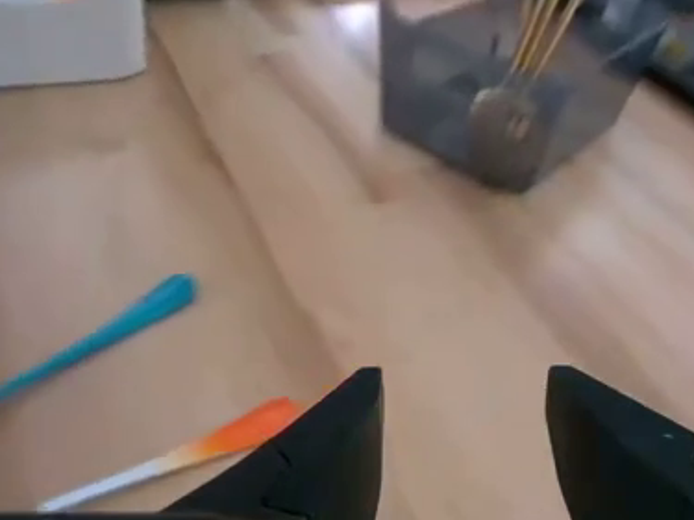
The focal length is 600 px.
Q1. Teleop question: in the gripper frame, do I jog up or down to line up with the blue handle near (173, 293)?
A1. down

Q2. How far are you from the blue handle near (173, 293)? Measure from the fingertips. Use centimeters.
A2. 21.5 centimeters

